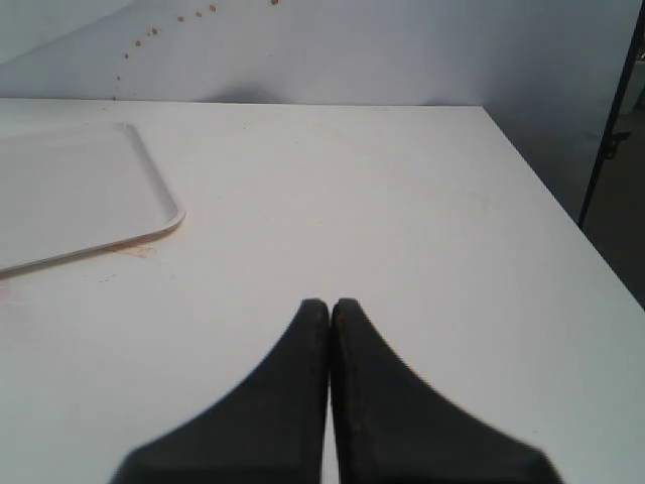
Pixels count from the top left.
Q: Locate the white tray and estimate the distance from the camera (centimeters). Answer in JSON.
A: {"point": [72, 193], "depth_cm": 50.0}
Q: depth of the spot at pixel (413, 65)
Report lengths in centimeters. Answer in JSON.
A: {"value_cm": 71.1}
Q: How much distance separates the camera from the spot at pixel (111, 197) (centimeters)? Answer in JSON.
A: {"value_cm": 49.6}
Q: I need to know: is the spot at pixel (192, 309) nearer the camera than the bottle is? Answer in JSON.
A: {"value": null}
